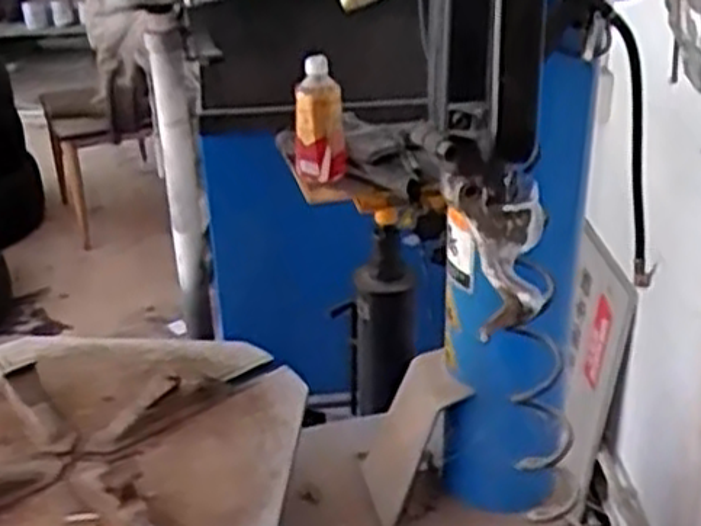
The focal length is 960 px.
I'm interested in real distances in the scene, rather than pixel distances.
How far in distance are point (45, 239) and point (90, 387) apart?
1474 mm

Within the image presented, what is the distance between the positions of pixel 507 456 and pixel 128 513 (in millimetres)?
456

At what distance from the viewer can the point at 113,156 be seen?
2.587 meters

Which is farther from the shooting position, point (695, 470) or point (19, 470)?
point (695, 470)

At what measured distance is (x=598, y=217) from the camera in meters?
1.616

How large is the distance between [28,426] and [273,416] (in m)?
0.297

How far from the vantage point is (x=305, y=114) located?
1321 millimetres

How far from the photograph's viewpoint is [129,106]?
7.338 ft

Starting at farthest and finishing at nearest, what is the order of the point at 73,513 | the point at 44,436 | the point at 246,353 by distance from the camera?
the point at 246,353
the point at 44,436
the point at 73,513

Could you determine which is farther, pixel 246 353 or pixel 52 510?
pixel 246 353

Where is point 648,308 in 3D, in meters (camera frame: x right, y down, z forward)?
(0.484, 0.074, 1.559)

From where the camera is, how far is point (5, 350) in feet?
4.173

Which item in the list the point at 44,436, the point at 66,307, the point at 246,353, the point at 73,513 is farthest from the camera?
the point at 66,307

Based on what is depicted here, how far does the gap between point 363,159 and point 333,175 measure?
0.175ft

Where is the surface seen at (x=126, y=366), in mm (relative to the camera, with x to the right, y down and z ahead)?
(-295, 137, 1267)

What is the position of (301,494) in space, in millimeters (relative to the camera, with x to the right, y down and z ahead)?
(-66, 310, 1285)

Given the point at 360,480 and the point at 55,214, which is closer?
the point at 360,480

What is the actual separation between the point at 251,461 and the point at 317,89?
0.501m

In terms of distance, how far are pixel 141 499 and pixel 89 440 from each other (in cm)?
14.1

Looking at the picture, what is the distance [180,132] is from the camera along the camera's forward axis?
1.701 metres

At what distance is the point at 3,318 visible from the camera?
2.382 meters

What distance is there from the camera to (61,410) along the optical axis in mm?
1178

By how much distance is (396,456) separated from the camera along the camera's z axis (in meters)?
1.280
